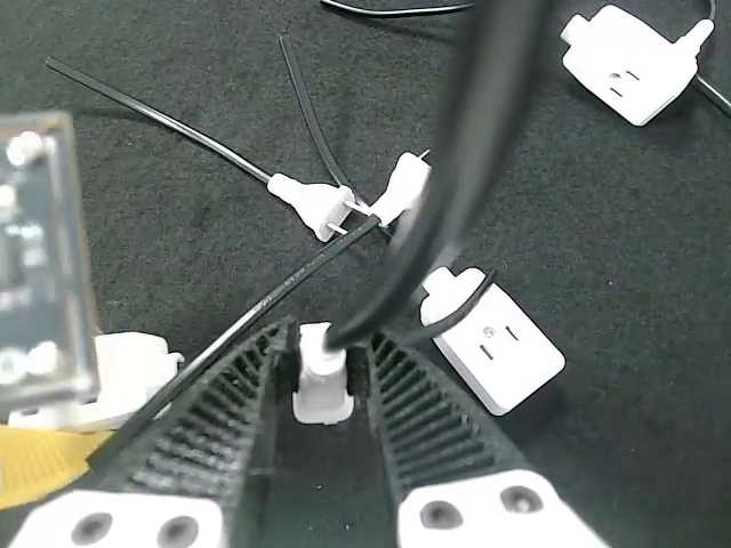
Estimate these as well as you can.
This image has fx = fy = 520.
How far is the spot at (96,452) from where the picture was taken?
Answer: 15.2 cm
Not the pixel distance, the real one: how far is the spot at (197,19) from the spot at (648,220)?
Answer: 25.0 cm
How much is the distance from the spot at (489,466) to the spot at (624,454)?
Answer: 12.3 cm
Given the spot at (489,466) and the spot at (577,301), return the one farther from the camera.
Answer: the spot at (577,301)
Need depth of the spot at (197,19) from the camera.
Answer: 28.8 cm
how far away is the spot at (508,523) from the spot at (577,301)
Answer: 14.9 cm
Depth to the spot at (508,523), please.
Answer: 7.2 cm
